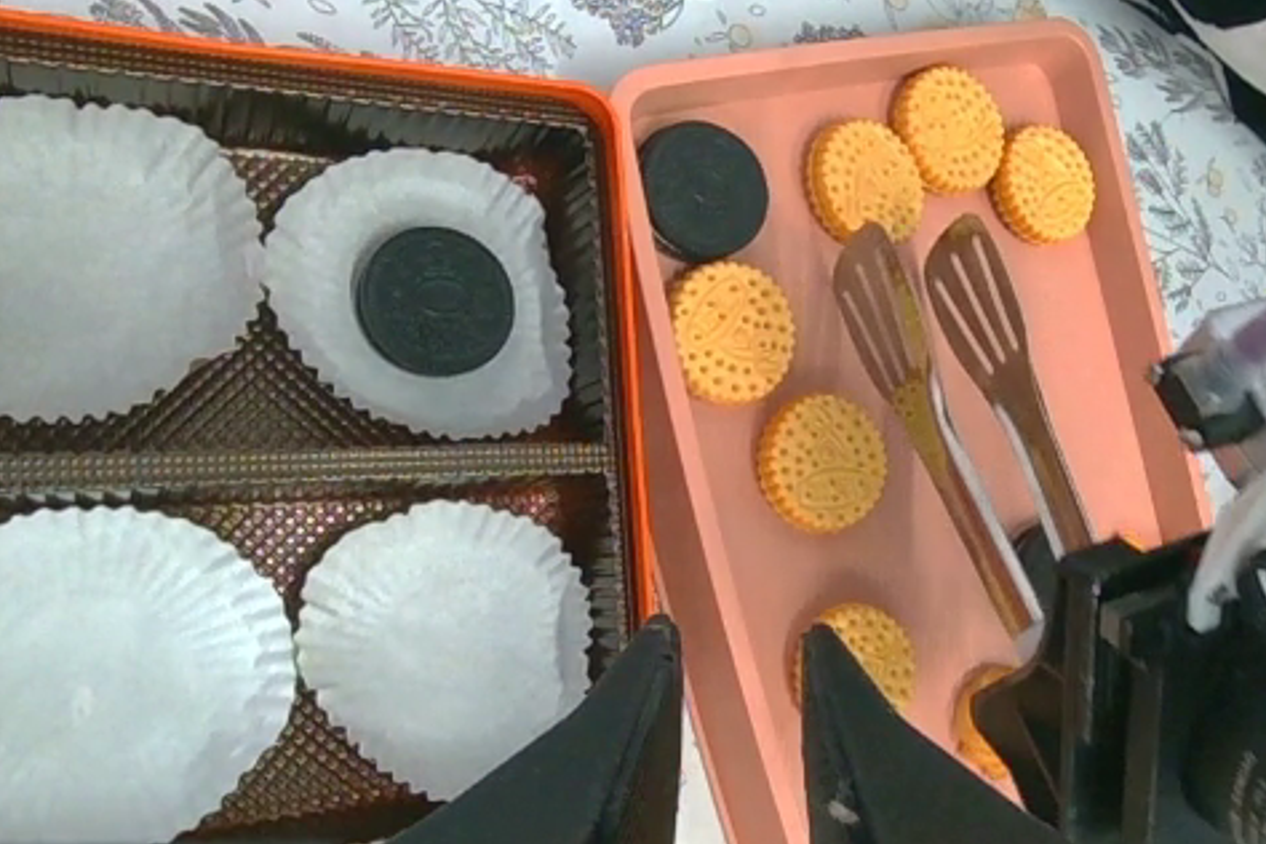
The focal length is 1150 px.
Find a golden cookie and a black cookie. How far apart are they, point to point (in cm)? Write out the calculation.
Golden cookie: pixel (823, 466), depth ≈ 39.6 cm
Black cookie: pixel (703, 185), depth ≈ 37.7 cm
Difference across the image ≈ 10.0 cm
Depth difference = 39.6 - 37.7 = 1.9 cm
Distance = sqrt(difference across the image^2 + depth difference^2) = sqrt(10.0^2 + 1.9^2) = 10.2 cm
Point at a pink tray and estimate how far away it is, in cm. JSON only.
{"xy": [751, 575], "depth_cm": 39.0}
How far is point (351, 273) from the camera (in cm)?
34.2
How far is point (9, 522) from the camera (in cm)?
28.5
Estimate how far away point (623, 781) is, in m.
0.09
